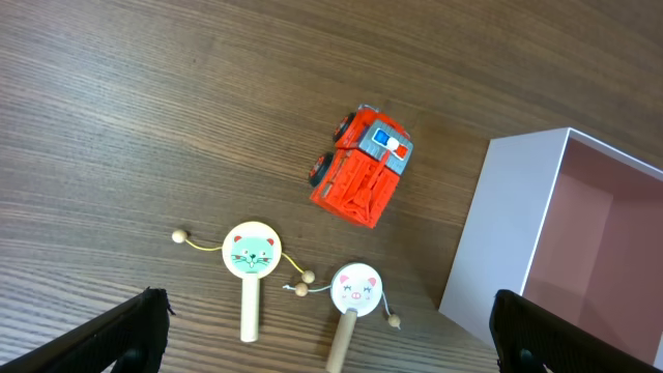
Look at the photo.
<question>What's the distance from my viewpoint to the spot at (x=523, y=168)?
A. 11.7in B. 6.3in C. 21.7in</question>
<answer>A</answer>
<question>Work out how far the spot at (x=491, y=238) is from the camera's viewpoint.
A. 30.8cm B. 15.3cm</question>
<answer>A</answer>
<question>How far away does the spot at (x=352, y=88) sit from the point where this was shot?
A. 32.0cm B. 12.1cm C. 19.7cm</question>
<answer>A</answer>
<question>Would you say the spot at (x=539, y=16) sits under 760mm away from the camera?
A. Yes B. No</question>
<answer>A</answer>
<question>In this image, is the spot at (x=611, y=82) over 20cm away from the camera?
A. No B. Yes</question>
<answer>B</answer>
